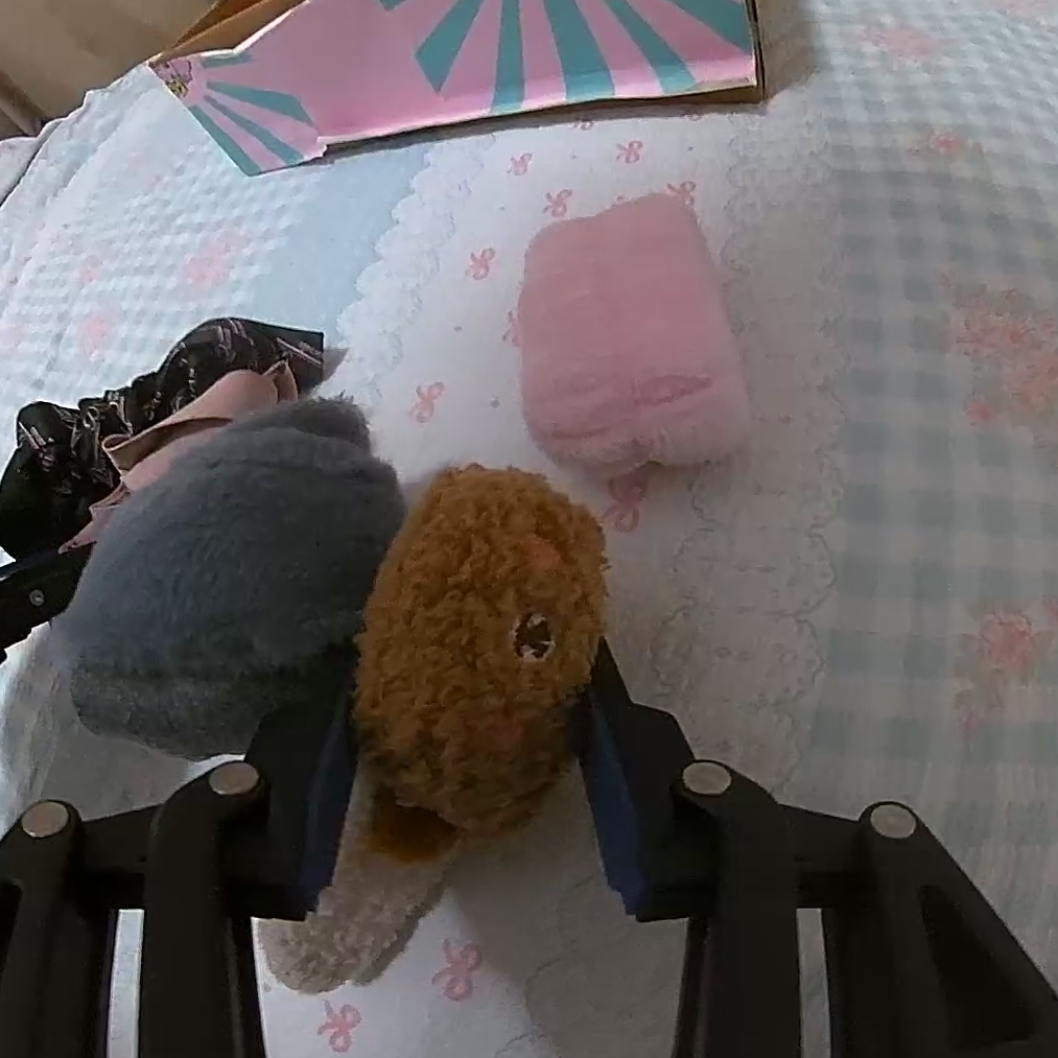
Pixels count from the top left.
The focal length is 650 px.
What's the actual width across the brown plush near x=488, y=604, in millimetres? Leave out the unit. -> 36
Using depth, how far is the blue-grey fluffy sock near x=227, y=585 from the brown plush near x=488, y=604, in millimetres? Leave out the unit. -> 46
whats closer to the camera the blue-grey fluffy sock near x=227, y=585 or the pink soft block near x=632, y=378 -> blue-grey fluffy sock
